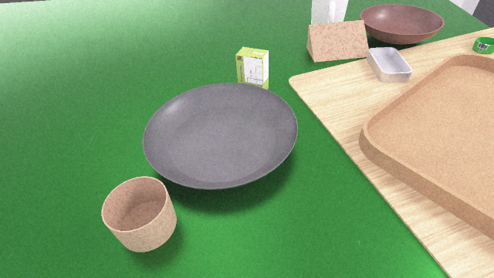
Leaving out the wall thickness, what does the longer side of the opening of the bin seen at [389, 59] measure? 7.9cm
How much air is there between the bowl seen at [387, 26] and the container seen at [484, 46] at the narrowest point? 5.8cm
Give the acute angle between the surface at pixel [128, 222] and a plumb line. 90°
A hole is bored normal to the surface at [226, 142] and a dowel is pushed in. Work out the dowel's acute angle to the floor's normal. 0°
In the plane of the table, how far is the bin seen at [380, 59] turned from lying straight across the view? 90°
